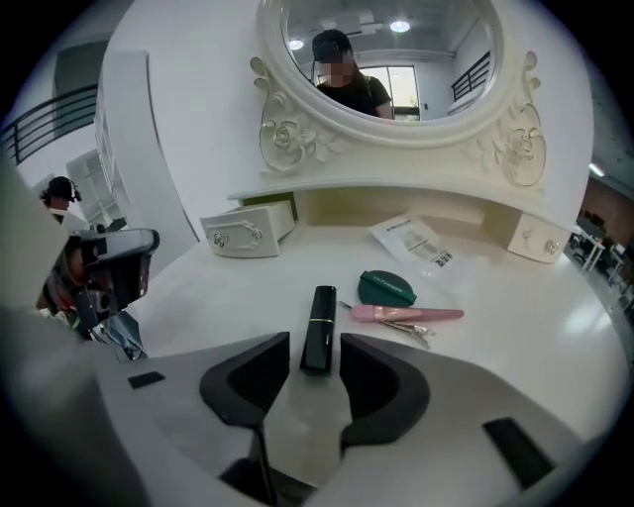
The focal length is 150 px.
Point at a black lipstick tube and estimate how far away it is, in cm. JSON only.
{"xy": [317, 332], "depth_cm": 10.6}
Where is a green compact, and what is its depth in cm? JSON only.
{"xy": [386, 288], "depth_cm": 13.7}
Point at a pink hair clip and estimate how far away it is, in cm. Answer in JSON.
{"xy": [408, 314], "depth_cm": 11.4}
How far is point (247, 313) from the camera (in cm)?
14.9
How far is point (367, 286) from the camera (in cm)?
14.6
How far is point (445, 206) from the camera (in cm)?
24.9
